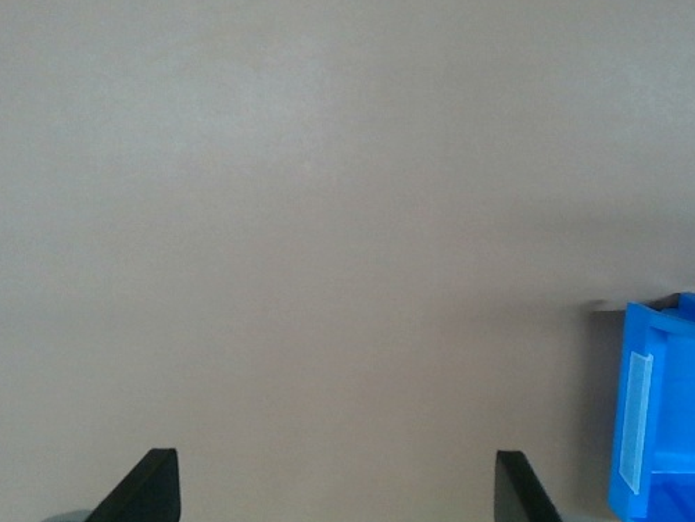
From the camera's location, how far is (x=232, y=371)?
0.654 metres

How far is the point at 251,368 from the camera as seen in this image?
65.0 centimetres

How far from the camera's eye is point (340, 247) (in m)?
0.608

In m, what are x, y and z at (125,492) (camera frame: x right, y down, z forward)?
(-0.051, 0.054, 0.124)

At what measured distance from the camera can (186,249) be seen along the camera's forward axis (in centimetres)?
63.2

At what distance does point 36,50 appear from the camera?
24.03 inches

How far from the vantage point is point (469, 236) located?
58.6cm

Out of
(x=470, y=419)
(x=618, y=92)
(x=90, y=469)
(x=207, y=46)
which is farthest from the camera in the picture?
(x=90, y=469)

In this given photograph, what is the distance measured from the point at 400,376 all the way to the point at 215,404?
0.232 meters

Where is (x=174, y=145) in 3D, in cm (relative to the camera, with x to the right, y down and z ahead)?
(-19.2, -12.8, 61.0)

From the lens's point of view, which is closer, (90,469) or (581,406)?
(581,406)

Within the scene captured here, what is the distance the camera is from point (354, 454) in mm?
655

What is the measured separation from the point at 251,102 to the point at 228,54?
0.054m

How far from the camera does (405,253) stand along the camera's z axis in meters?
0.599

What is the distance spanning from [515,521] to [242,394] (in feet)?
1.865

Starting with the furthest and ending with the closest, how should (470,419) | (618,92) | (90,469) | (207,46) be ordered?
(90,469) → (470,419) → (207,46) → (618,92)

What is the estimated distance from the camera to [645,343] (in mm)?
530

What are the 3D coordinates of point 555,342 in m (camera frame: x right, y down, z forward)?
(0.236, 0.092, 0.596)

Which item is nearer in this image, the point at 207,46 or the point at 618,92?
the point at 618,92

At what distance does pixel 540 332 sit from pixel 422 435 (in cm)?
18.7

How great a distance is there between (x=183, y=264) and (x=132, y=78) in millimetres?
210

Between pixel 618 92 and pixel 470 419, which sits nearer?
pixel 618 92

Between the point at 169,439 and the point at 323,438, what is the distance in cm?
19.9
